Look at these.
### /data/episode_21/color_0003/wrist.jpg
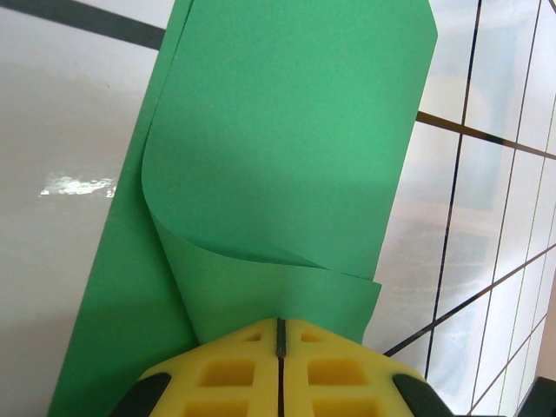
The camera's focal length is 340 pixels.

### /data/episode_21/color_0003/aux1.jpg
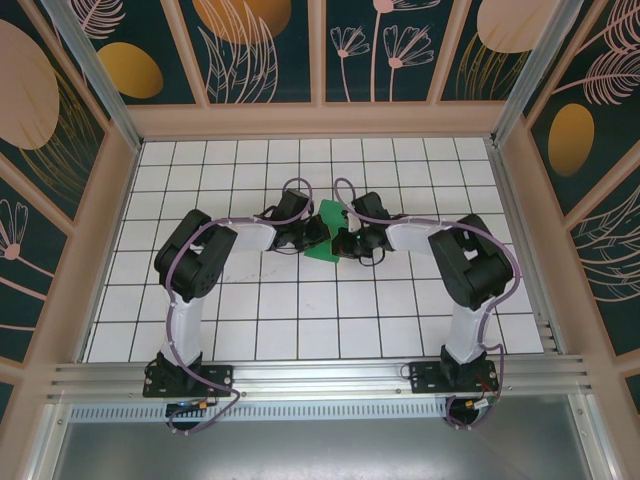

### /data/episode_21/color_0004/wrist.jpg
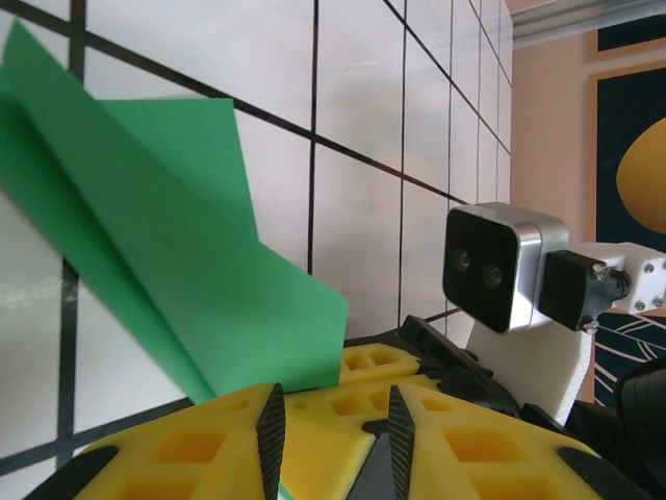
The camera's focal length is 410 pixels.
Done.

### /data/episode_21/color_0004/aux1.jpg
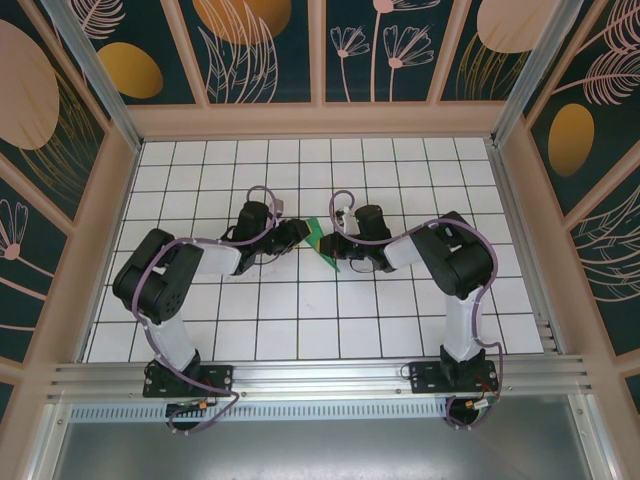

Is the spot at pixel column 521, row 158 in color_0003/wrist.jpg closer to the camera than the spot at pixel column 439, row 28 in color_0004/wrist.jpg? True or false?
True
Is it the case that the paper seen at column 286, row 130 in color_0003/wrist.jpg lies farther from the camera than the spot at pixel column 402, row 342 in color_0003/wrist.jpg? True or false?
False
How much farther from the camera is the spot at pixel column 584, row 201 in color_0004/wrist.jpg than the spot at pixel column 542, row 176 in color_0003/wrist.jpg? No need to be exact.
12 inches
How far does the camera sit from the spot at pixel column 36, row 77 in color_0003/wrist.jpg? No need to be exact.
2 inches
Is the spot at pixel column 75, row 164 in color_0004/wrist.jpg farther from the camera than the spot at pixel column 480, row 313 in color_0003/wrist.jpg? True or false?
False
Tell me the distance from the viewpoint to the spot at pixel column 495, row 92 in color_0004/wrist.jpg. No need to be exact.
20 inches
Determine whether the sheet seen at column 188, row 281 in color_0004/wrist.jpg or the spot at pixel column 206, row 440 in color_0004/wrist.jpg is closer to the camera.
The spot at pixel column 206, row 440 in color_0004/wrist.jpg
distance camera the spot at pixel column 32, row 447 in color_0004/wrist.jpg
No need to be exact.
4 inches
